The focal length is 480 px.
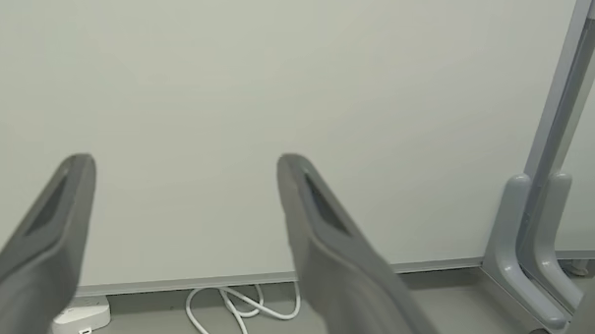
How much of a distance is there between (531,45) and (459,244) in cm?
34.2

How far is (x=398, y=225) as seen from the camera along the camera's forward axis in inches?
32.82

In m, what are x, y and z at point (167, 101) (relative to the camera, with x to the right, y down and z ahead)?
(-0.171, -0.088, 0.619)

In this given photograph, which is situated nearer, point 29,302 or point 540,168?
point 29,302

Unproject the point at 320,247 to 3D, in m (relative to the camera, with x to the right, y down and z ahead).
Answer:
(0.003, 0.013, 0.081)

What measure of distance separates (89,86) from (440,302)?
703 mm

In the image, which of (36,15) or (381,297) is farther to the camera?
(36,15)

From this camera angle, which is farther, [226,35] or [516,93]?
[516,93]

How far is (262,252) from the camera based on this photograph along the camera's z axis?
78.0cm

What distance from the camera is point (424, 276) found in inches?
38.68

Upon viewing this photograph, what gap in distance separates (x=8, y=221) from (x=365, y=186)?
53.4cm

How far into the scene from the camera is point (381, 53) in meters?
0.68

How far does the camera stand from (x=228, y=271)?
778 mm

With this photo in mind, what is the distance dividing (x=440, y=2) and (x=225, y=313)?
0.58 meters

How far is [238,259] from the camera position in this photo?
0.77m

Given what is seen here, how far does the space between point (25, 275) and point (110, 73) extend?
563 millimetres

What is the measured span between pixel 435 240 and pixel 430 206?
7.1cm

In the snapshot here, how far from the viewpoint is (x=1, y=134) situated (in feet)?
1.87

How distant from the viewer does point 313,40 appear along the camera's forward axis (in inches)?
25.31

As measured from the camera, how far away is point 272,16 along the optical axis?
611 millimetres

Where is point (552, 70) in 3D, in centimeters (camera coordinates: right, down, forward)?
(37.1, -14.6, 77.8)

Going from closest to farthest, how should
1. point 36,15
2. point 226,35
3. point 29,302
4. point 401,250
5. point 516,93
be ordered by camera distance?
point 29,302 → point 36,15 → point 226,35 → point 516,93 → point 401,250

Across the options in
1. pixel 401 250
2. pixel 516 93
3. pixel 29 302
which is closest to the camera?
pixel 29 302
